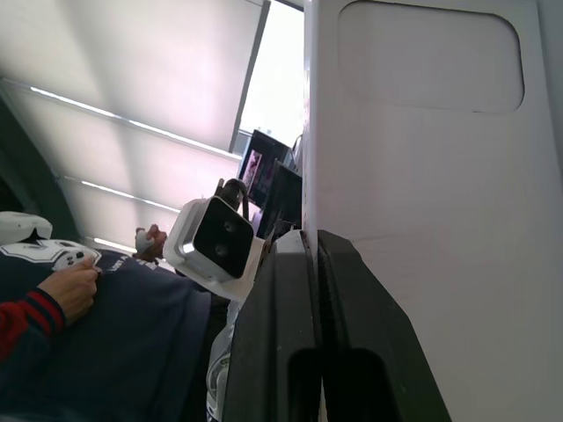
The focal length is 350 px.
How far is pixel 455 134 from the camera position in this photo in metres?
0.124

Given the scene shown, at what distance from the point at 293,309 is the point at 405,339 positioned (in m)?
0.021

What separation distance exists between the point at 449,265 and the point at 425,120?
5.1 centimetres

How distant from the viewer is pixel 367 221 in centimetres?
11.3

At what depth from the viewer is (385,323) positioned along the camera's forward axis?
65mm

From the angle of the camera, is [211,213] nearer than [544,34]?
No

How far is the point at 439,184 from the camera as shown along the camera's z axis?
11.9cm

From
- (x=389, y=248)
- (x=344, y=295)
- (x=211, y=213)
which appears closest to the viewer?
(x=344, y=295)

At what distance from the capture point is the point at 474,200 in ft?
0.391

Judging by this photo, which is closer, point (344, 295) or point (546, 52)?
point (344, 295)

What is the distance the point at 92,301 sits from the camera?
2.465ft

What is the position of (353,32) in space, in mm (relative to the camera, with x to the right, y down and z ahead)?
(28, -65, 126)

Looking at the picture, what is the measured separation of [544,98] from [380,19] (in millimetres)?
71

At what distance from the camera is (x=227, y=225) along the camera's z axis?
0.215m

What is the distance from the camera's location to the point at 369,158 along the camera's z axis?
0.118 metres

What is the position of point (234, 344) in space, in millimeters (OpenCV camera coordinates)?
(-8, 25, 64)

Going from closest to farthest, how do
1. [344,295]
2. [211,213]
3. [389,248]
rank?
[344,295]
[389,248]
[211,213]

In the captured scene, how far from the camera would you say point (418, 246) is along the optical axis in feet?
0.373

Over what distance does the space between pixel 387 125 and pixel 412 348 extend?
0.269ft

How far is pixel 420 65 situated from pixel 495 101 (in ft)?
0.104

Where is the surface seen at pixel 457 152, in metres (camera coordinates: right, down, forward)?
(0.064, -0.021, 0.122)

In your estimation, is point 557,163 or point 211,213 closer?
point 557,163

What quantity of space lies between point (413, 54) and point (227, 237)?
140mm
